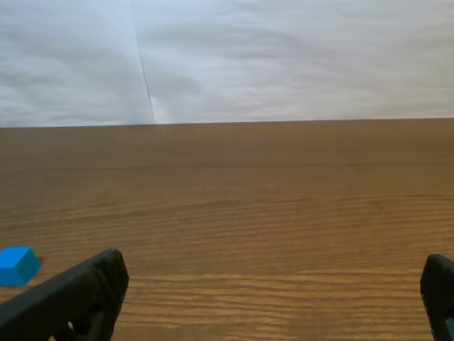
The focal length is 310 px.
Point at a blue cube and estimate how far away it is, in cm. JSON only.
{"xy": [12, 266], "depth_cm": 29.1}
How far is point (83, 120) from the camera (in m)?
0.63
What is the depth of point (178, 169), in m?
0.49
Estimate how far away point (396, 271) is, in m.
0.31
